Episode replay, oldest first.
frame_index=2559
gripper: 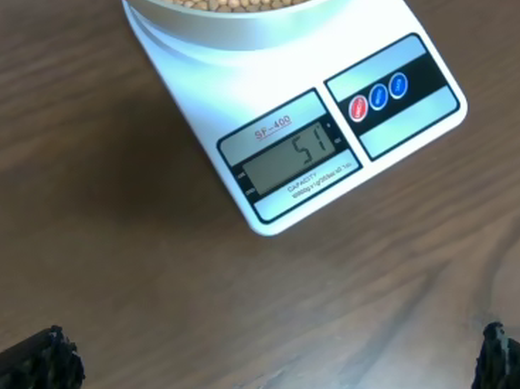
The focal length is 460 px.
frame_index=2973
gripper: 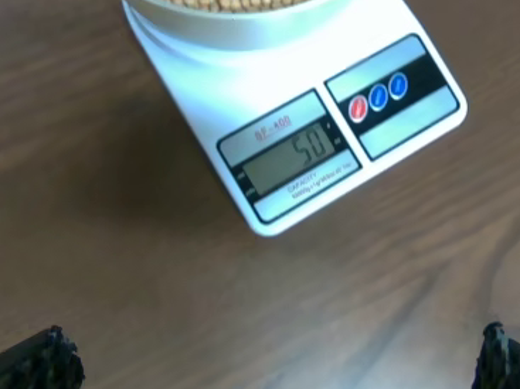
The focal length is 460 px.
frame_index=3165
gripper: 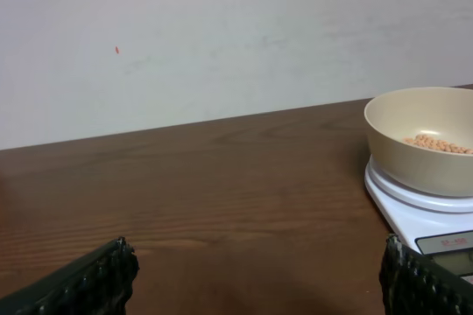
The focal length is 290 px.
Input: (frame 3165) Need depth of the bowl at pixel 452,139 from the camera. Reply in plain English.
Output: The bowl at pixel 452,139 sits 35.9 cm from the camera.
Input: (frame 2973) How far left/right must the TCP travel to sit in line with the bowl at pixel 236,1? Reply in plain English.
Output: In the left-right direction, the bowl at pixel 236,1 is displaced from the claw by 2.5 cm left.
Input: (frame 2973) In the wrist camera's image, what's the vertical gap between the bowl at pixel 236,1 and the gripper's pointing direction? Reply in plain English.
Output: Aligning the fingers with the bowl at pixel 236,1, as seen in the wrist camera, takes a vertical move of 5.9 cm up.
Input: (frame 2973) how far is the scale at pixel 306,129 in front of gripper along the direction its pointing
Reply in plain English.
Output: Only counting the approach direction, the scale at pixel 306,129 is forward of the fingertip plane by 19.0 cm.
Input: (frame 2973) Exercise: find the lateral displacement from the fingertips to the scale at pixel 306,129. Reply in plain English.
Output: The lateral offset of the scale at pixel 306,129 from the gripper fingertips is 1.5 cm right.
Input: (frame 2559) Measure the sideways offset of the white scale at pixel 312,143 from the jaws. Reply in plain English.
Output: Seen from the wrist camera, the white scale at pixel 312,143 is offset from the fingertips by 1.8 cm right.
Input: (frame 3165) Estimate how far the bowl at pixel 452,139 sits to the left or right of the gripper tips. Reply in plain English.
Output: Measured sideways from the fingers, the position of the bowl at pixel 452,139 is 24.4 cm right.
